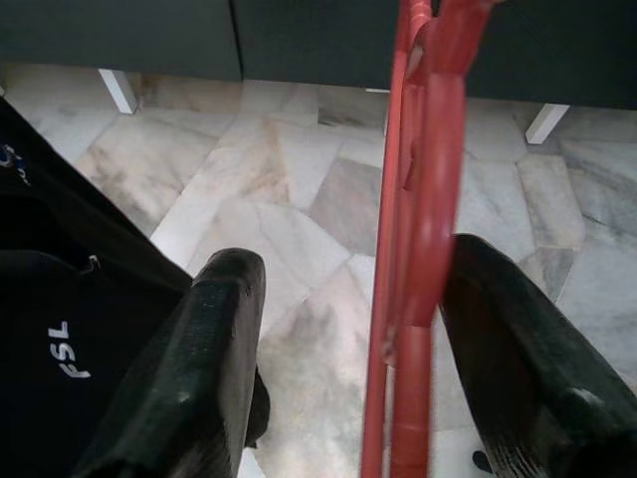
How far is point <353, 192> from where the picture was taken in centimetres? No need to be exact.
99 cm
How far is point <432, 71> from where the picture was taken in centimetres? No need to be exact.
7 cm
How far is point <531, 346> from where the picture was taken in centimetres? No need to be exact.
6 cm
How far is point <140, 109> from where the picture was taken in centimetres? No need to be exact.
109 cm
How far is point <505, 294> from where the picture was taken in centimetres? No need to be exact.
7 cm
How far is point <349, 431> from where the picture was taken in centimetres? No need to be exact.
75 cm
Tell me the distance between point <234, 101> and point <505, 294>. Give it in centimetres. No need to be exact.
115 cm
